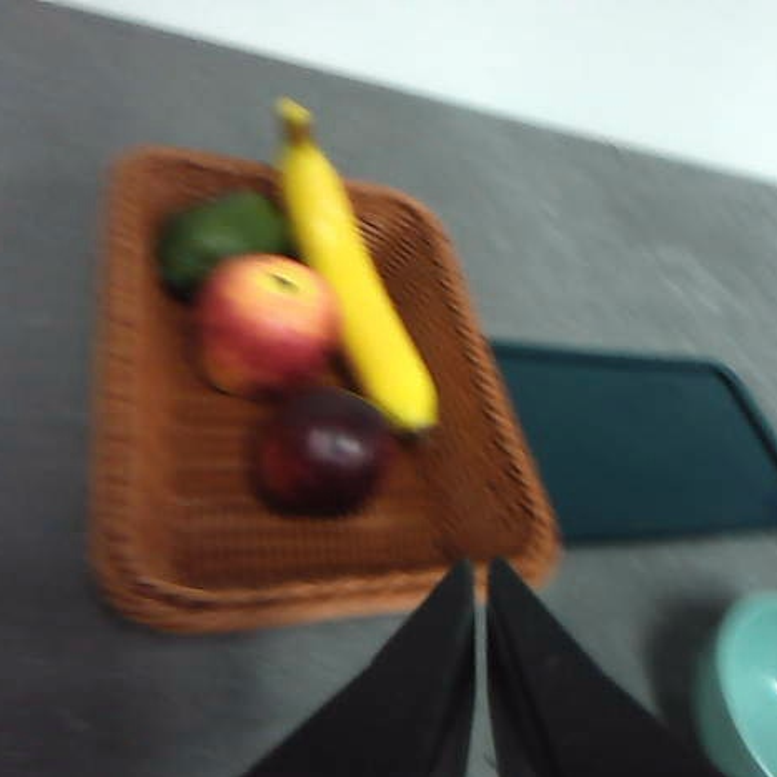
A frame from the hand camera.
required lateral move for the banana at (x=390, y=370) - left
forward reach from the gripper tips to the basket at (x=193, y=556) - 18.5 centimeters
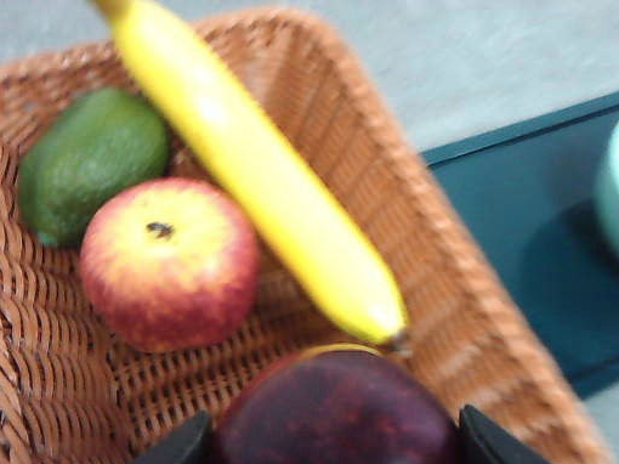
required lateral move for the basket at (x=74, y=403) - left
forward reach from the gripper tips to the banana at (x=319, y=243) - 12.8 centimeters
